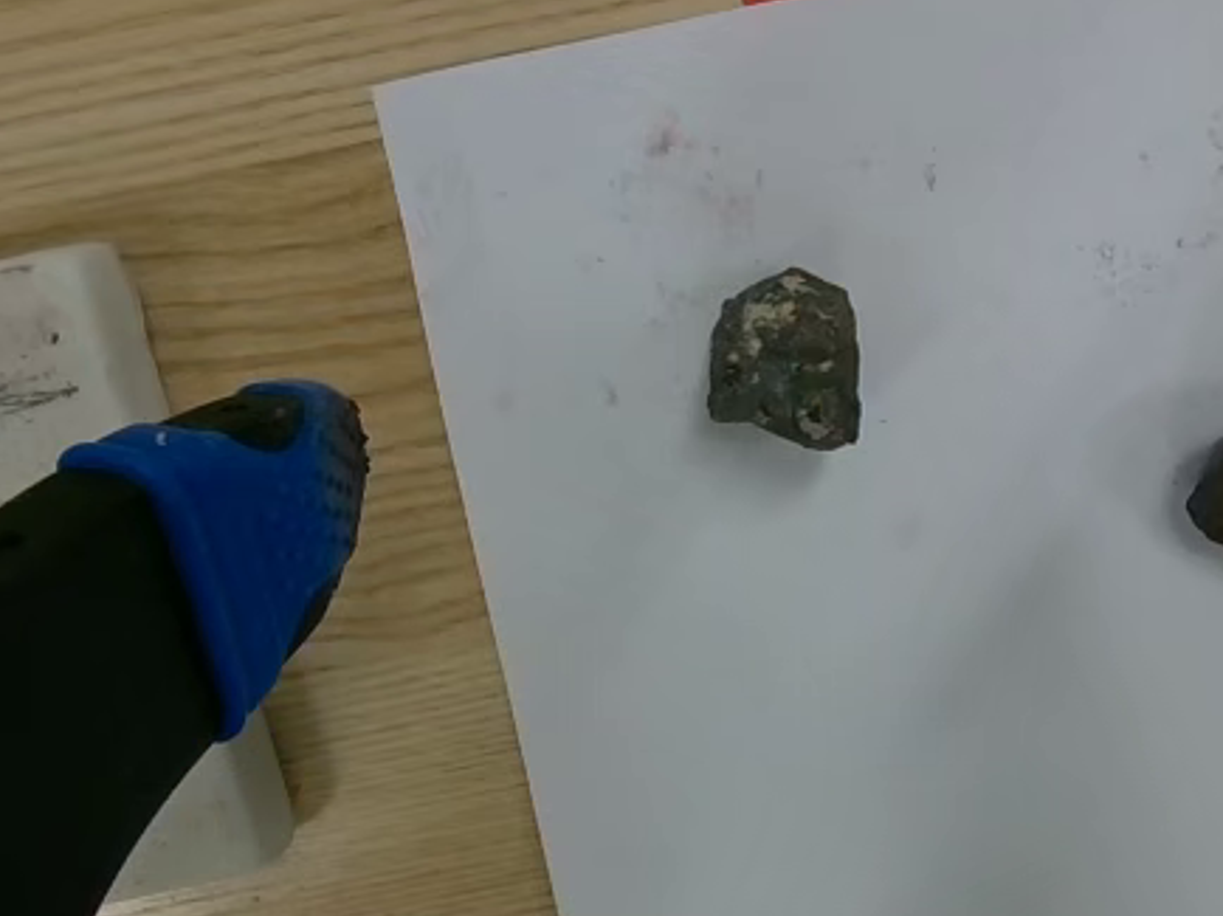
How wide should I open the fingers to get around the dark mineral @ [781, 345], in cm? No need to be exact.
2
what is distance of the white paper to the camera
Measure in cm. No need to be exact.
18
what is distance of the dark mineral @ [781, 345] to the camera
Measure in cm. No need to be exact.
16
